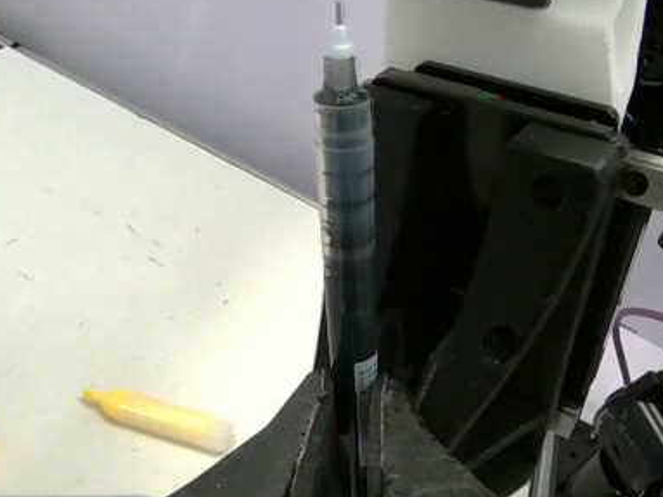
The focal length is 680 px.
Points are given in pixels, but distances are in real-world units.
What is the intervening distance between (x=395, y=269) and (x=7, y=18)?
810mm

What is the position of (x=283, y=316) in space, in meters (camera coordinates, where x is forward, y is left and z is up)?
(0.598, 0.042, -0.060)

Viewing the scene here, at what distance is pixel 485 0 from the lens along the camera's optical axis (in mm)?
146

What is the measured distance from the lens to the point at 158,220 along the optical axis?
0.637 metres

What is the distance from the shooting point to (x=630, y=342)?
0.757 meters

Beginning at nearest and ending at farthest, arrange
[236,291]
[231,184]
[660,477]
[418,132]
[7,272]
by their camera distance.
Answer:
[418,132]
[660,477]
[7,272]
[236,291]
[231,184]

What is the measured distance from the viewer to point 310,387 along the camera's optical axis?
13.3cm

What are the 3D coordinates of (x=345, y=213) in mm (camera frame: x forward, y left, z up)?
(118, -3, 6)

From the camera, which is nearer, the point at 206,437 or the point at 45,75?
the point at 206,437

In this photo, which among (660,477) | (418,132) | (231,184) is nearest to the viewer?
(418,132)

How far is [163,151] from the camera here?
722 mm

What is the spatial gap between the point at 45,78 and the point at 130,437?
17.71 inches

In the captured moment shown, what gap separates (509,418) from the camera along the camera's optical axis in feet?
0.561

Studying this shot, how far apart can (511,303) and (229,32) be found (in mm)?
659

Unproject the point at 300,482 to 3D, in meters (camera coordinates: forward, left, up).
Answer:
(0.086, 0.004, -0.030)

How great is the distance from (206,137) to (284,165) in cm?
9.7

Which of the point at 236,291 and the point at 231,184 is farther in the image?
the point at 231,184

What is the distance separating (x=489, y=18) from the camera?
0.486 ft

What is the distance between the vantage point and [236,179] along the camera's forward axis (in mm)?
731

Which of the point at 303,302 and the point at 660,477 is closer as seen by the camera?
the point at 660,477

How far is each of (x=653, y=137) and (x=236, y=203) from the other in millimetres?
522

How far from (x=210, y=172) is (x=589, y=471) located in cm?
46.6

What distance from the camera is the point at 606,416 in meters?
0.479
